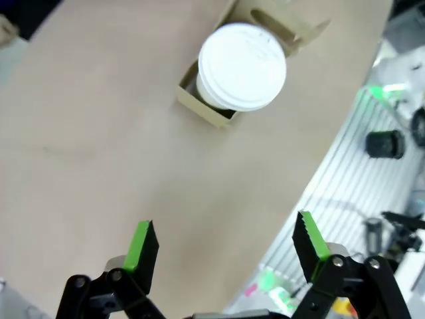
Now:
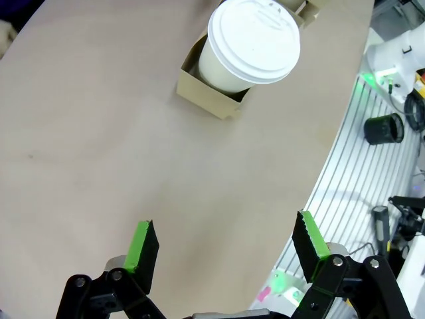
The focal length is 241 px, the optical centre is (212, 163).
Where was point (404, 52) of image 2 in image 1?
[413, 68]
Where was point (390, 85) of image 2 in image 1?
[397, 101]
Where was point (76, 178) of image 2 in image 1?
[85, 170]
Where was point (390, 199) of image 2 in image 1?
[384, 213]
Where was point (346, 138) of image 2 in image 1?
[346, 148]
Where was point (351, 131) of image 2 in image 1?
[352, 142]
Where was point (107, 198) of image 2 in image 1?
[112, 190]
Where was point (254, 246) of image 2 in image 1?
[241, 245]
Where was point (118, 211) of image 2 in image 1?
[120, 202]
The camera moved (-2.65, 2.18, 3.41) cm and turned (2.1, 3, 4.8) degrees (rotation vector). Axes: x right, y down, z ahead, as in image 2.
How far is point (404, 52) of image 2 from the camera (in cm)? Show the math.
Same point in image 1: (413, 68)
Lens distortion: too large to triangulate
Estimated depth ≈ 48.5 cm
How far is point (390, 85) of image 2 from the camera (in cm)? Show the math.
Same point in image 1: (397, 101)
Lens distortion: too large to triangulate
Estimated depth ≈ 57.7 cm
